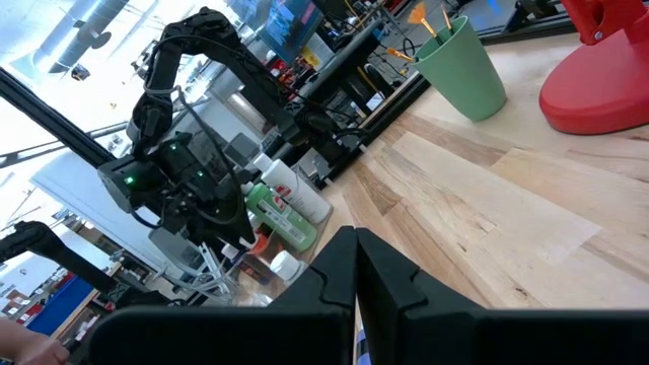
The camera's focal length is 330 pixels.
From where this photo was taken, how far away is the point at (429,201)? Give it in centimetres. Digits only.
42.0
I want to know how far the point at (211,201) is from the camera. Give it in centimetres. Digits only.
50.9
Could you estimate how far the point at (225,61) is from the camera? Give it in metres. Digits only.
0.660
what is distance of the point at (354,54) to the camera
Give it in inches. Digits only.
44.7
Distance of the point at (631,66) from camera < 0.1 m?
No
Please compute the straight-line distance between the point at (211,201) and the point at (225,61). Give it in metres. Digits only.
0.313
